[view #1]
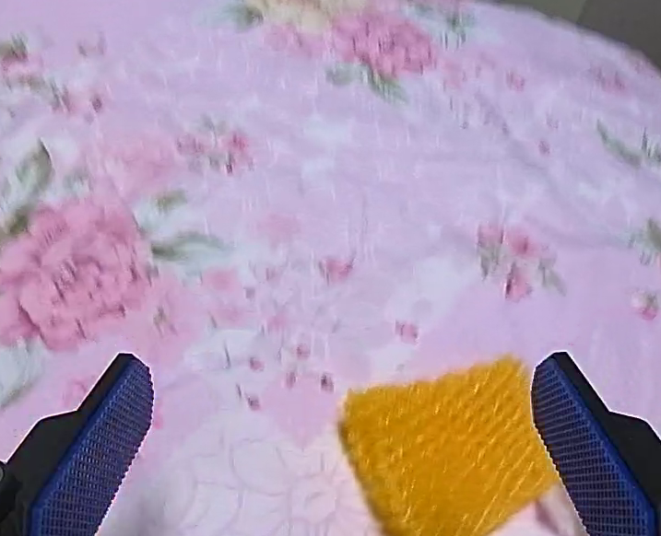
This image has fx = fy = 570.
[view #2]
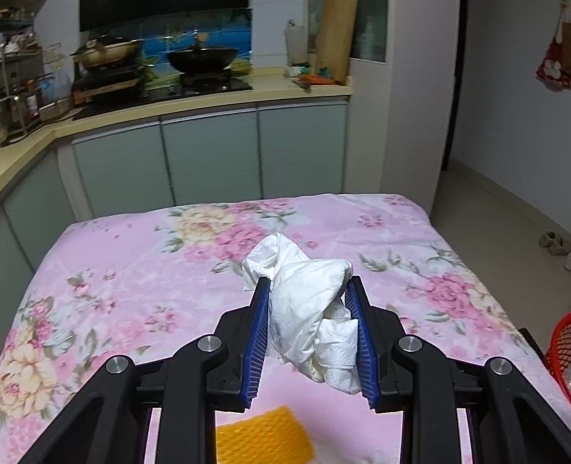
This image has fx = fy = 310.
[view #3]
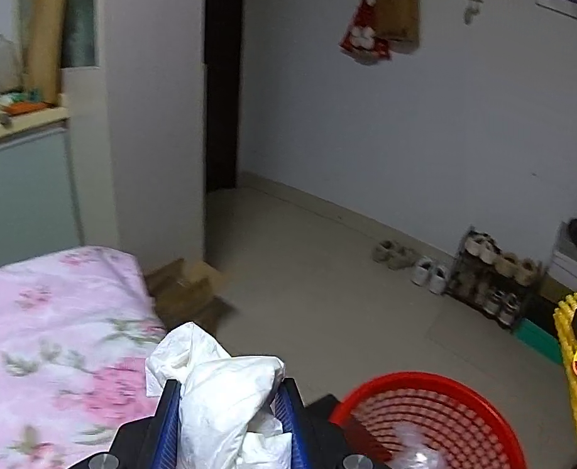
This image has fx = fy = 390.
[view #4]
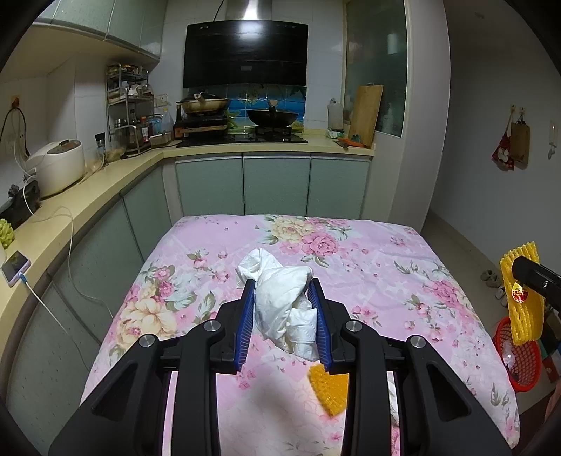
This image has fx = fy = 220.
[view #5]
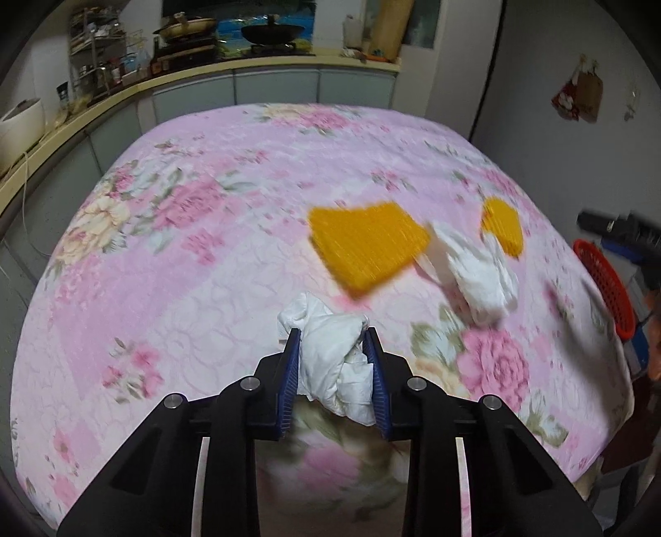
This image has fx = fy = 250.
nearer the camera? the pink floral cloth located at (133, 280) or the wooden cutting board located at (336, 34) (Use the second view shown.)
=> It looks like the pink floral cloth is nearer.
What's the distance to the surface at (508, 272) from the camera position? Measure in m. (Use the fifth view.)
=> Around 0.146m.
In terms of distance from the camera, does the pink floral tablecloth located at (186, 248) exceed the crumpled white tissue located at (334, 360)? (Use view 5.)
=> yes
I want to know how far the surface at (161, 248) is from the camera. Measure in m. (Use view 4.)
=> The surface at (161, 248) sits about 0.412m away.
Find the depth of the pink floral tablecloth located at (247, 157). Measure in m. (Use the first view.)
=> The camera is 0.289m from the pink floral tablecloth located at (247, 157).
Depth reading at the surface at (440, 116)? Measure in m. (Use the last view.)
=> 0.890m or so.
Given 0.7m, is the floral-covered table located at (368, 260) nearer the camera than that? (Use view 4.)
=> yes
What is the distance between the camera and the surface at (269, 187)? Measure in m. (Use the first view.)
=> 0.279m from the camera.
